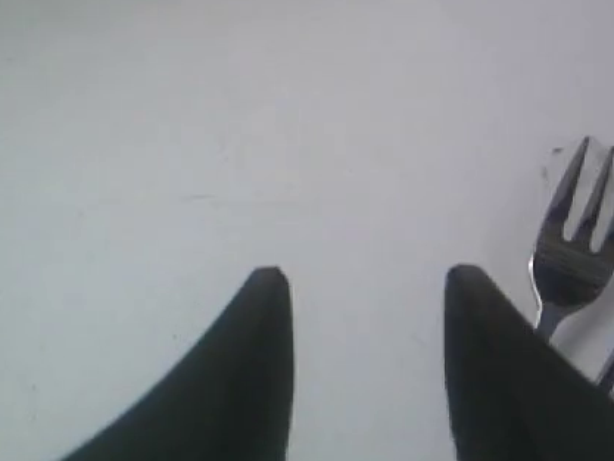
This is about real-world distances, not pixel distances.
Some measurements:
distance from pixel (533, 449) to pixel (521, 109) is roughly 18 centimetres
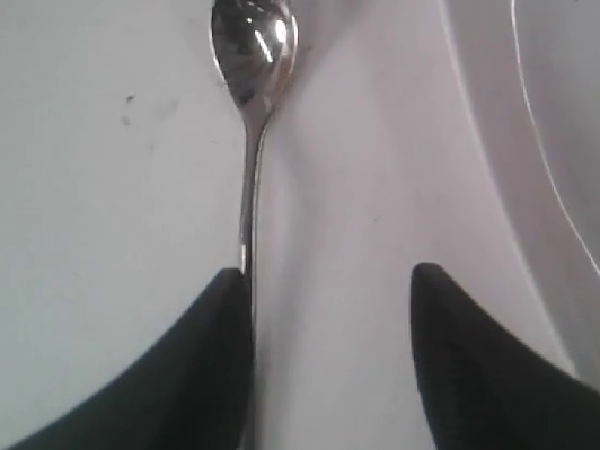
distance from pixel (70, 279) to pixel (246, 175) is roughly 8 centimetres
